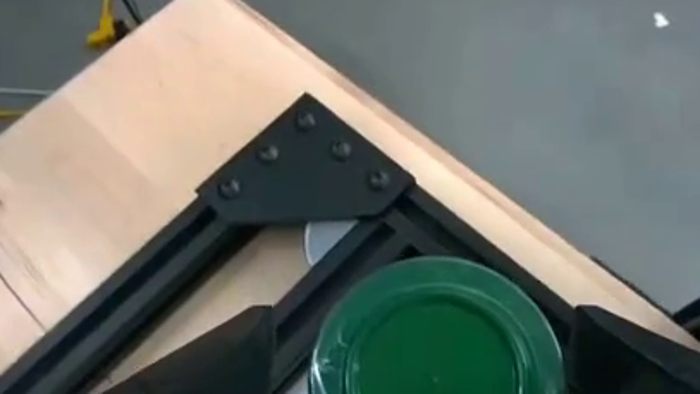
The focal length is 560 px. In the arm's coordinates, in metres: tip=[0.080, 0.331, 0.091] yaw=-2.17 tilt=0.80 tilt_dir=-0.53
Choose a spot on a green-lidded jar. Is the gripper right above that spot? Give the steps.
Green-lidded jar: at (437, 379)
Spot straight below the gripper: (430, 334)
Error right in the picture ≈ 0.001 m
Error up in the picture ≈ -0.010 m
Picture right, in the arm's axes = (cos(yaw), sin(yaw)) = (cos(-2.17), sin(-2.17)) = (-0.564, -0.826)
Picture up, in the arm's axes = (-sin(yaw), cos(yaw)) = (0.826, -0.564)
Move = error right · picture right + error up · picture up = 0.001 · (-0.564, -0.826) + (-0.010) · (0.826, -0.564) = (-0.009, 0.005) m
Goal = tip + move = (0.080, 0.331) + (-0.009, 0.005) = (0.071, 0.336) m
Distance to move = √((-0.009)² + 0.005²) = 0.010 m
Lined up (within 0.02 m)? 0.010 < 0.02, so yes
